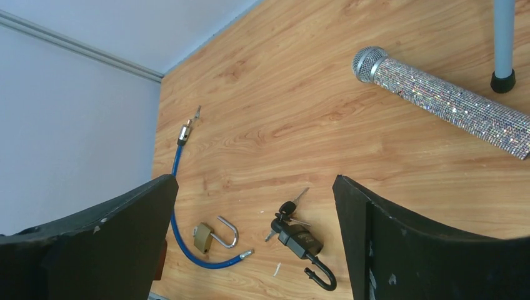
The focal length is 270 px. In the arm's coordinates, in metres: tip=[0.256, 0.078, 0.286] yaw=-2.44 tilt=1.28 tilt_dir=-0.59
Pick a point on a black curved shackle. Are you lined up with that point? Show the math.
Black curved shackle: at (330, 287)
Going straight down, the gripper lands at: (407, 207)
Error right in the image ≈ -0.106 m
Error up in the image ≈ -0.100 m
Image right, in the arm's axes = (cos(yaw), sin(yaw)) = (cos(-2.44), sin(-2.44)) = (-0.764, -0.645)
Image up, in the arm's axes = (-sin(yaw), cos(yaw)) = (0.645, -0.764)
Move = error right · image right + error up · image up = -0.106 · (-0.764, -0.645) + (-0.100) · (0.645, -0.764) = (0.016, 0.145) m
Goal = tip + move = (0.256, 0.078) + (0.016, 0.145) = (0.272, 0.223) m
Distance to move = √(0.016² + 0.145²) = 0.146 m
Lined up (within 0.02 m)? 0.146 ≥ 0.02, so no
